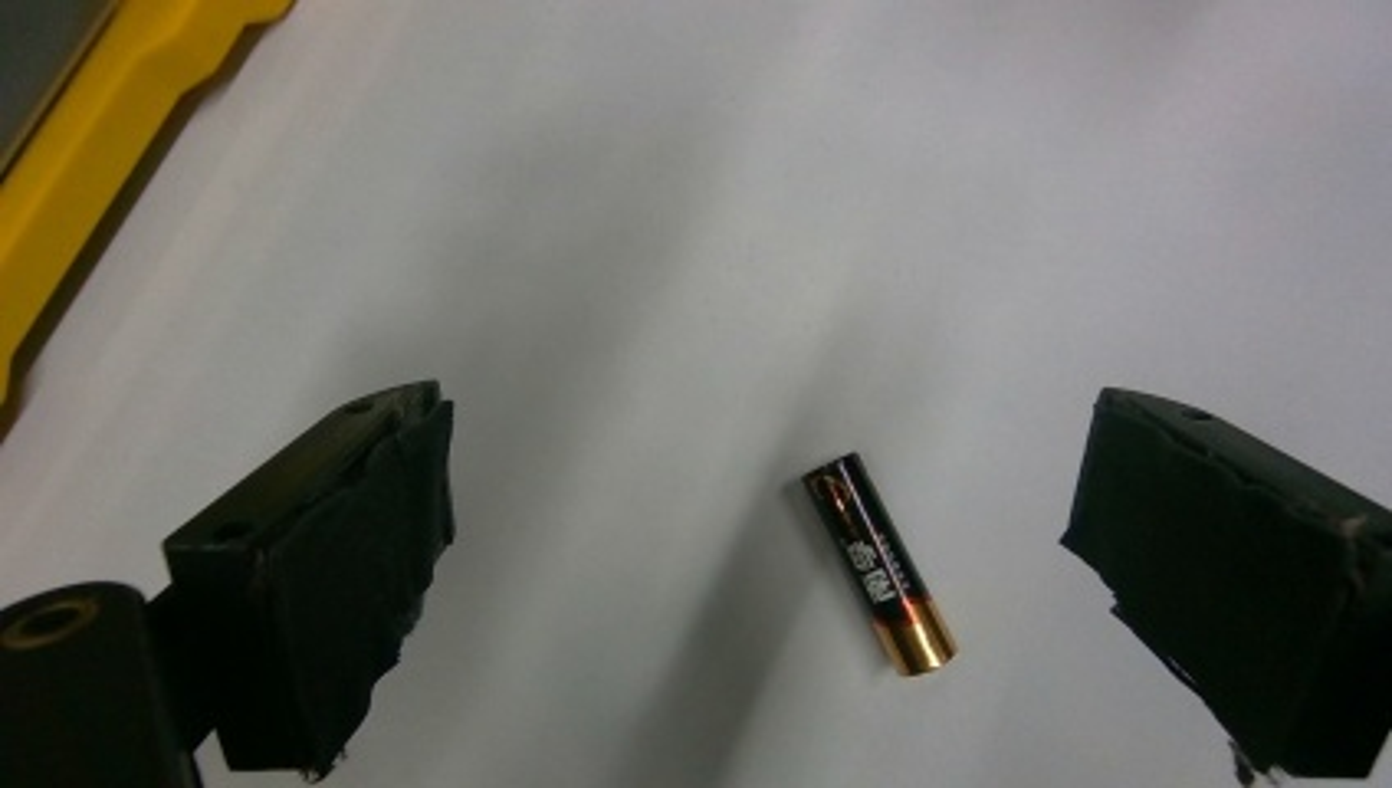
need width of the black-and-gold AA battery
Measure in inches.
Approx. 0.5 in.
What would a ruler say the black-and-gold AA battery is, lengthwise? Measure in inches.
Approx. 1.9 in.
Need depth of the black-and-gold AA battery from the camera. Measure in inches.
Approx. 6.0 in.
